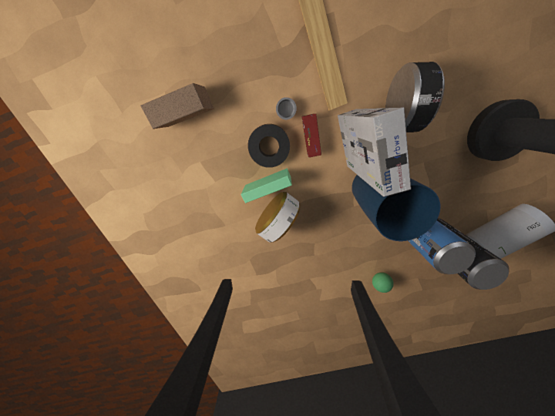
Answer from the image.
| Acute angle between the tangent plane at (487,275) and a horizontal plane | 0° |
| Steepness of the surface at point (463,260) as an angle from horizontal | 0° |
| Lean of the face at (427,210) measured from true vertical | 0° |
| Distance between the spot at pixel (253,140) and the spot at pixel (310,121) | 9.2 centimeters |
